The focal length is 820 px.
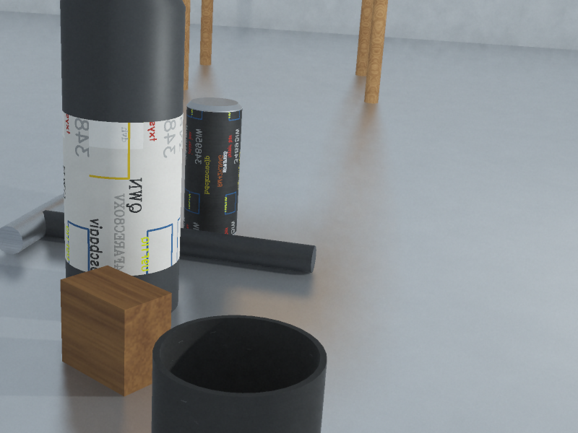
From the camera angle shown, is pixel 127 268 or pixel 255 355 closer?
pixel 255 355

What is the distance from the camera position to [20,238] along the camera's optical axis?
2.410ft

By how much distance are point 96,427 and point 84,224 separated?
167 millimetres

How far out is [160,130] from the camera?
1.925 ft

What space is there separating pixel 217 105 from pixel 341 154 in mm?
447

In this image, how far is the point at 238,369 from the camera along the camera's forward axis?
0.407 m

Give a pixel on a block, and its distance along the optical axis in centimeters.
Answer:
[113,327], 51.5 centimeters

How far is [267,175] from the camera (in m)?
1.056

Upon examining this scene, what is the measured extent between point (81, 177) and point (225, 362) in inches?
9.47

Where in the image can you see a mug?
(240, 369)

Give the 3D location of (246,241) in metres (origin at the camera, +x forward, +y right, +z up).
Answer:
(0.743, -0.038, -0.023)

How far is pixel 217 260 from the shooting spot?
2.489ft

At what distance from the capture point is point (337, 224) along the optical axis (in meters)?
0.883

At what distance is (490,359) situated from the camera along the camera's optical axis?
1.985ft

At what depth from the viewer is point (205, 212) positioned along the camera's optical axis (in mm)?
795

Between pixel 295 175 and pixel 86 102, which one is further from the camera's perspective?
pixel 295 175

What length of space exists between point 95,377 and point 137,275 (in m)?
0.096

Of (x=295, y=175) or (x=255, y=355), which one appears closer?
(x=255, y=355)

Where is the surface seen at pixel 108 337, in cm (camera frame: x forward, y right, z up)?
(52.1, -11.5, -7.7)

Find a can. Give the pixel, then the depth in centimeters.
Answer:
(212, 164), 78.0 centimeters
